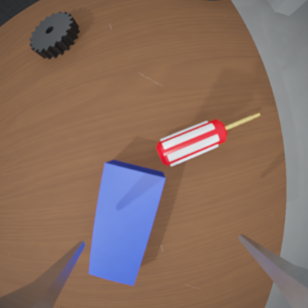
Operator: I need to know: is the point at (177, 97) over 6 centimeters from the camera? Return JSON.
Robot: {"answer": true}
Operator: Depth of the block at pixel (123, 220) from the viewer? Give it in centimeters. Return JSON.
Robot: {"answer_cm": 11.4}
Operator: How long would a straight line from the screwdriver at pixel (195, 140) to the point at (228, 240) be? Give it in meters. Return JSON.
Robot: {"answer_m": 0.110}
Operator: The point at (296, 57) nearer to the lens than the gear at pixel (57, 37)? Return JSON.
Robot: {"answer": false}
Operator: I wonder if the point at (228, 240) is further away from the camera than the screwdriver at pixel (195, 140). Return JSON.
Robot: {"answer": true}
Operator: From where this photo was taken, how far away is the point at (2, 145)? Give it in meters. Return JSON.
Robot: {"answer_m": 0.133}
